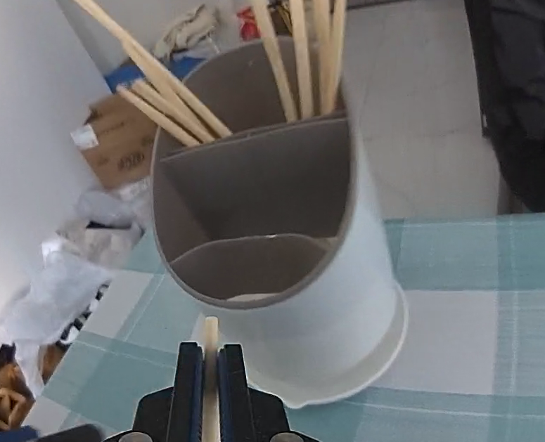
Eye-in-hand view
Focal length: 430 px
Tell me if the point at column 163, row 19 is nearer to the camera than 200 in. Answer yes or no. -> yes
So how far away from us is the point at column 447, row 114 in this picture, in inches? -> 46.3 in
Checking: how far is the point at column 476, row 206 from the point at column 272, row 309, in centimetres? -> 83.6 cm
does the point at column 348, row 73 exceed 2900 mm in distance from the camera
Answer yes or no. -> no
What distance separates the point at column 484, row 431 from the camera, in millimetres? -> 193 mm
